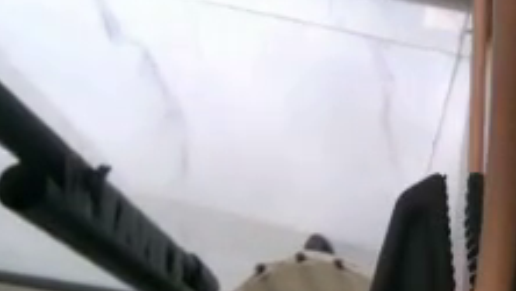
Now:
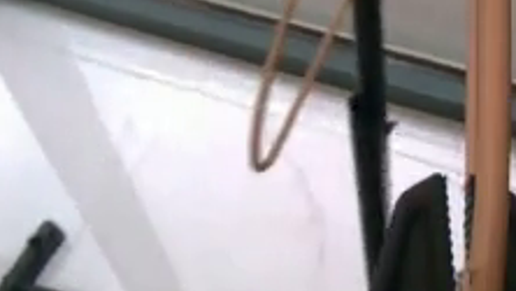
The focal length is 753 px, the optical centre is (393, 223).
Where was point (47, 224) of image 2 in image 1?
out of view
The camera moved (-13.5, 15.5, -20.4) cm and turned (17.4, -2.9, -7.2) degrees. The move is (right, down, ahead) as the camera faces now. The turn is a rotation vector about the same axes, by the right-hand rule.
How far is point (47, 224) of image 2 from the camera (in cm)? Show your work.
Match in image 1: out of view, so can't triangulate
Estimated depth ≈ 127.5 cm
